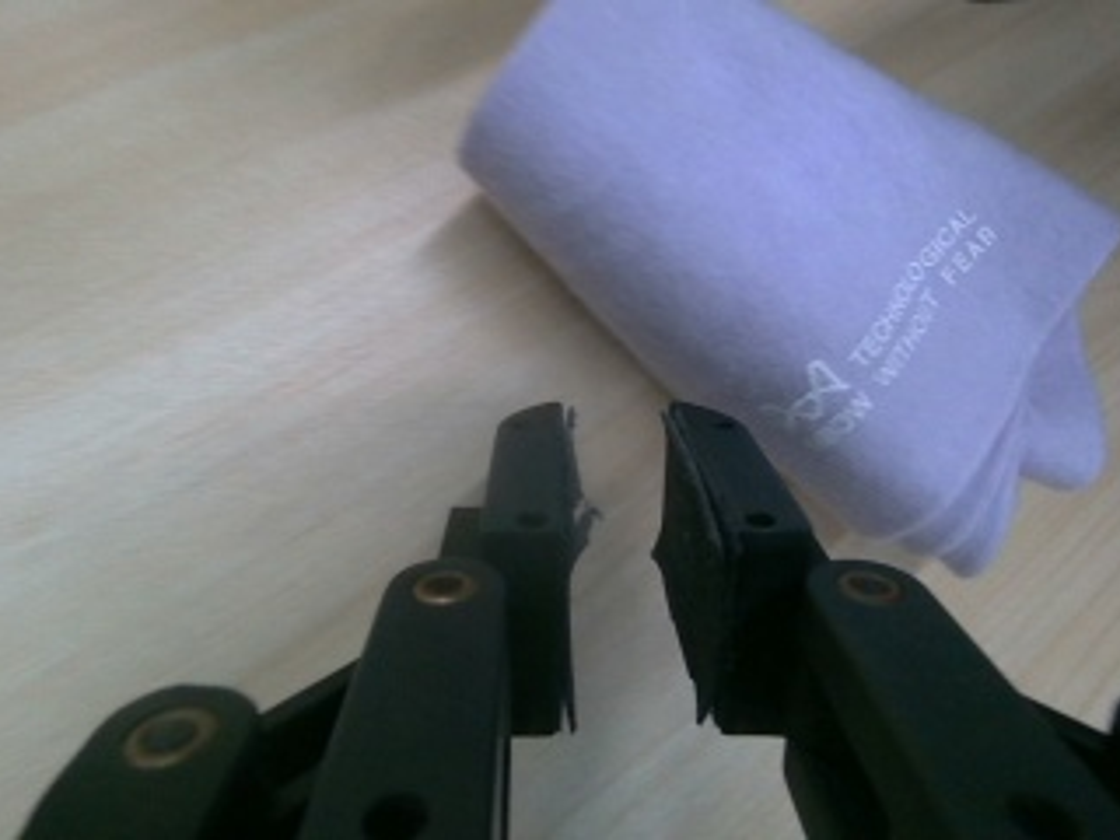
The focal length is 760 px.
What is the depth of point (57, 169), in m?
0.105
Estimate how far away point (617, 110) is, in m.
0.096
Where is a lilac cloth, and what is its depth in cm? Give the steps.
Position in the image: (827, 253)
Endpoints: (511, 56), (1102, 450)
Size in the image = sqrt((1102 - 511)^2 + (450 - 56)^2) = 710 px
Physical size: about 9.3 cm
Distance from the camera = focal length * physical size / size in the image = 760 * 9.3 / 710 = 10.0 cm
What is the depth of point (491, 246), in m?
0.125
